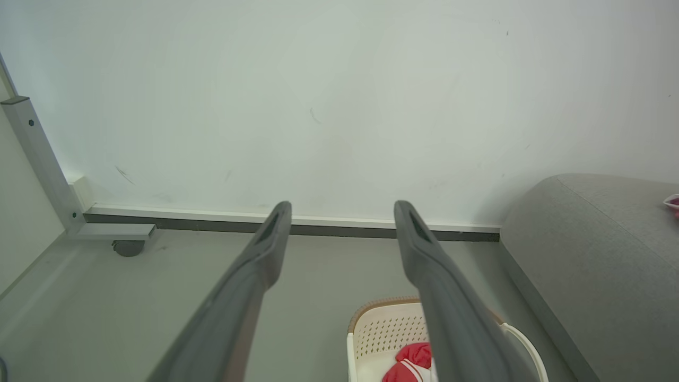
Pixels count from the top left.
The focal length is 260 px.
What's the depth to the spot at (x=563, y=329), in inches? 20.1 inches
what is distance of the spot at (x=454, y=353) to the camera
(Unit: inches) 2.3 inches
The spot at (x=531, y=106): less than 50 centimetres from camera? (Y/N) N
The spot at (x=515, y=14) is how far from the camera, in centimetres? 52.2 centimetres
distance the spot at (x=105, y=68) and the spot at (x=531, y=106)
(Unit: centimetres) 98.1 centimetres
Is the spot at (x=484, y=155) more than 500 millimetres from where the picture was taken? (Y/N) Y
